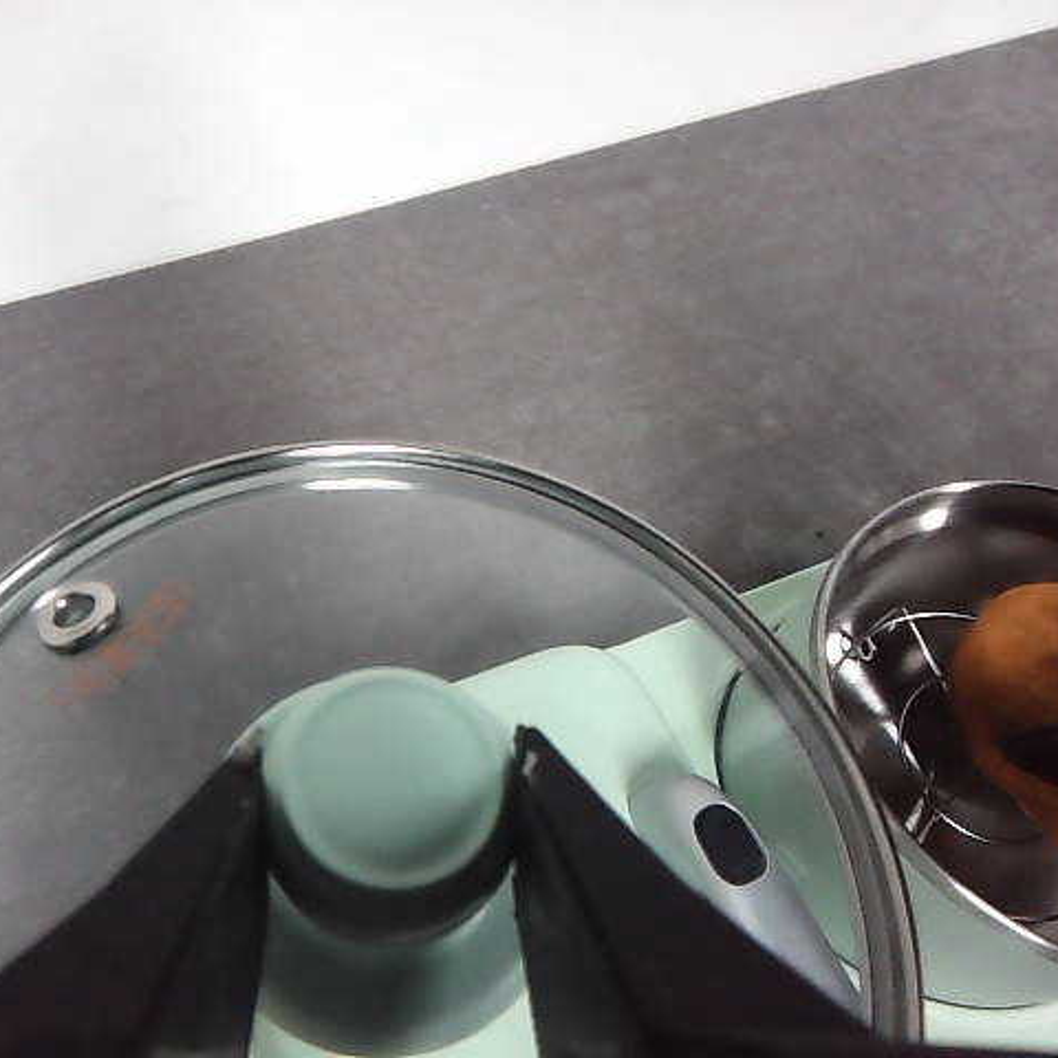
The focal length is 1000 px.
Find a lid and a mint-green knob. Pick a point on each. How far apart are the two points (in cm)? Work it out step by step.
Lid: at (91, 688), depth ~ 16.2 cm
Mint-green knob: at (384, 759), depth ~ 11.1 cm
Difference in the image plane ~ 4.8 cm
Depth difference = 16.2 - 11.1 = 5.1 cm
Straight-line distance = sqrt(difference in the image plane**2 + depth difference**2) = sqrt(4.8**2 + 5.1**2) = 7.0 cm
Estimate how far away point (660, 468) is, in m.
0.506
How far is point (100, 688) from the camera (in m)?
0.162
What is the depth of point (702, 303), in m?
0.564
